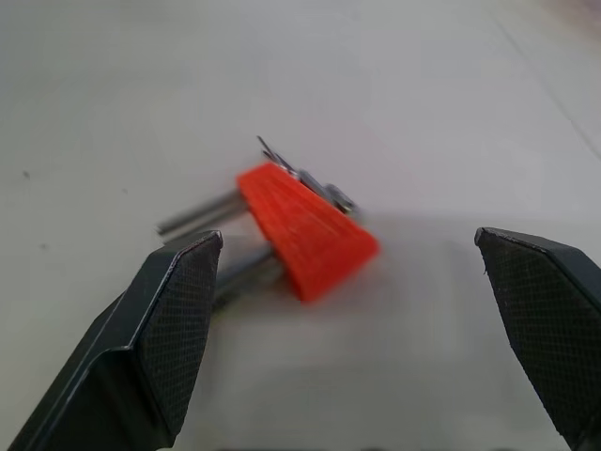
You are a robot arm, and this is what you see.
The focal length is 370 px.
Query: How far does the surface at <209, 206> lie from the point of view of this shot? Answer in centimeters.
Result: Approximately 12.4 centimeters.
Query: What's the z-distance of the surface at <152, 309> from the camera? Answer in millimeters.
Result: It's about 63 millimeters away.
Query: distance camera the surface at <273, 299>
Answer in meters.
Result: That's 0.108 meters.
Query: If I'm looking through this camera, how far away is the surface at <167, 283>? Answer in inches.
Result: 2.6 inches from the camera.
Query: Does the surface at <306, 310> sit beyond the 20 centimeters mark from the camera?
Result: No.
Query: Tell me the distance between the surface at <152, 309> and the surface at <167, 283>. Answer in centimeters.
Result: The distance is about 0.6 centimeters.
